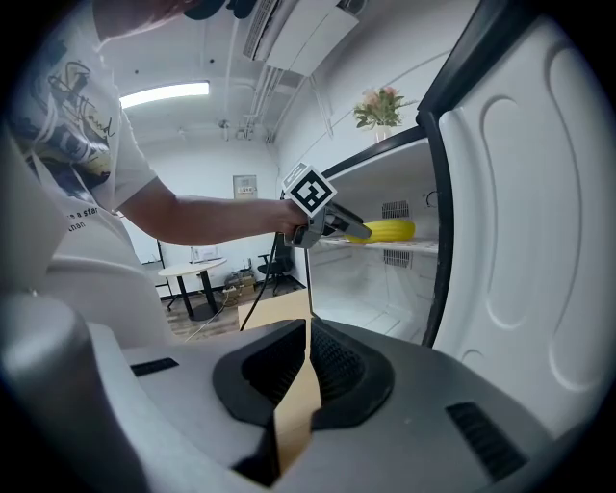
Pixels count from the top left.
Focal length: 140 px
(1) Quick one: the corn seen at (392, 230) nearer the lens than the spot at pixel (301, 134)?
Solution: Yes.
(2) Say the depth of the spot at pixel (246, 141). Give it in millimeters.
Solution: About 2461mm.
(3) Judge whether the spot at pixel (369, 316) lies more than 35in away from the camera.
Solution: No.
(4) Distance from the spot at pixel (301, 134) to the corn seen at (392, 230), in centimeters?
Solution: About 220.0cm.
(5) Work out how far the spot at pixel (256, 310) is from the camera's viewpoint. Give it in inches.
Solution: About 24.2in.
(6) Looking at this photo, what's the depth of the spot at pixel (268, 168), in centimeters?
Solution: About 274.5cm.
